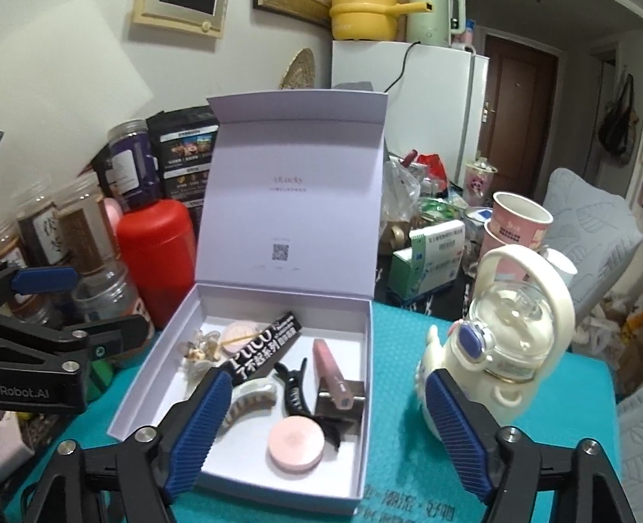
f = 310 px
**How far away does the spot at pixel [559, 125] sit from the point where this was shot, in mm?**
Approx. 2346 millimeters

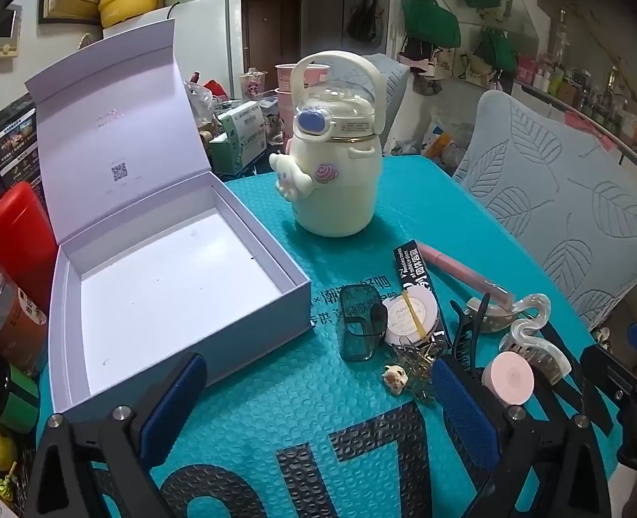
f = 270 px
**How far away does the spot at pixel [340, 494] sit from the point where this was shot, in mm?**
Approx. 128 millimeters

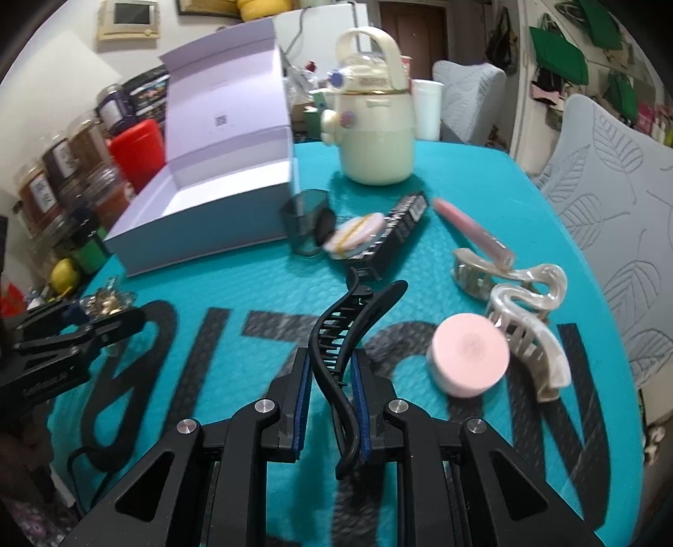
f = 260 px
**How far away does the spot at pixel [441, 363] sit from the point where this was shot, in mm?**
Approx. 126 millimeters

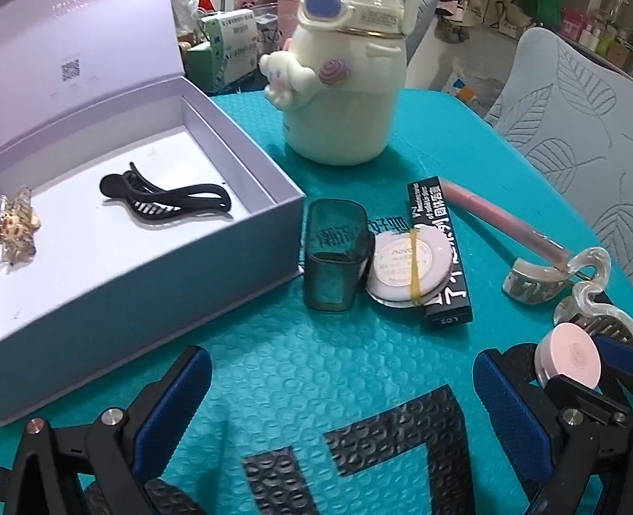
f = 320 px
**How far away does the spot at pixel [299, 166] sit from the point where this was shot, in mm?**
Approx. 259 millimeters

